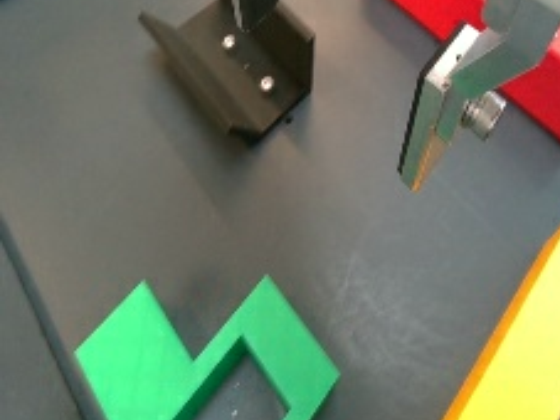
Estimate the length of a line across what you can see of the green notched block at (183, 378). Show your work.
Actual span ≈ 13.4 cm
Opposite edges: (91, 382), (337, 372)
Span in the image = √((337 − 91)² + (382 − 372)²) = 246 px
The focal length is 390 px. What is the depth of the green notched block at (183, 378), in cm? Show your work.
Depth = focal length × actual span ÷ span in the image = 390 × 13.4 ÷ 246 = 21.2 cm
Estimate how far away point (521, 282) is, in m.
0.268
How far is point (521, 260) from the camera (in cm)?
27.6
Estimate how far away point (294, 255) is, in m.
0.272
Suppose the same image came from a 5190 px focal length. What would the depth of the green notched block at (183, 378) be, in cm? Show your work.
Depth = focal length × actual span ÷ span in the image = 5190 × 13.4 ÷ 246 = 282.7 cm
